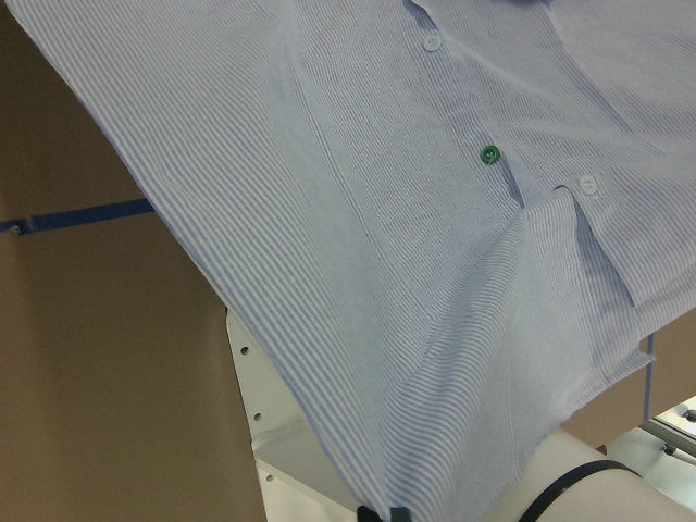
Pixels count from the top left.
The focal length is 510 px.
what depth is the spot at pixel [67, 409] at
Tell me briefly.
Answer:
It's 348 mm away.
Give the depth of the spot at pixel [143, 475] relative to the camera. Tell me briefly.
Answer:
Roughly 382 mm.
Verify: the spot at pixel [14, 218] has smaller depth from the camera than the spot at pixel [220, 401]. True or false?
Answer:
true
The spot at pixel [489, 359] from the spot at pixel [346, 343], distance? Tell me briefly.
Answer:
They're about 77 mm apart.
